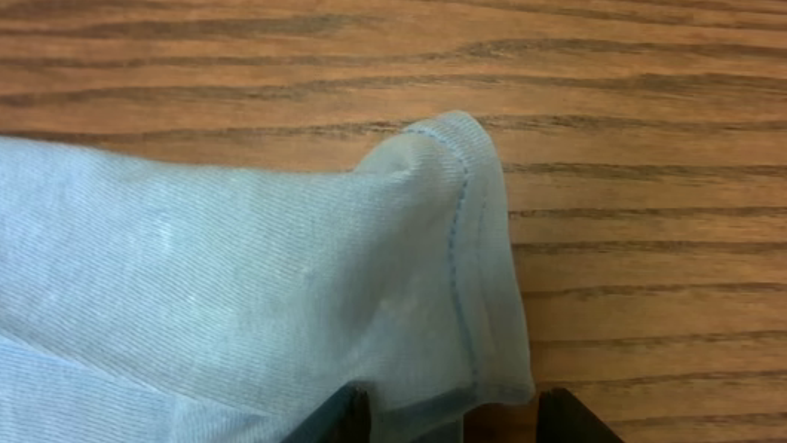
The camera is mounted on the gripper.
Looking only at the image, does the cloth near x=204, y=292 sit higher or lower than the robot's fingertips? Higher.
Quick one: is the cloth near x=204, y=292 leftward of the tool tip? Yes.
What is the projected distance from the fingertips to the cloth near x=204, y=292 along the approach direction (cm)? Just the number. 1.9
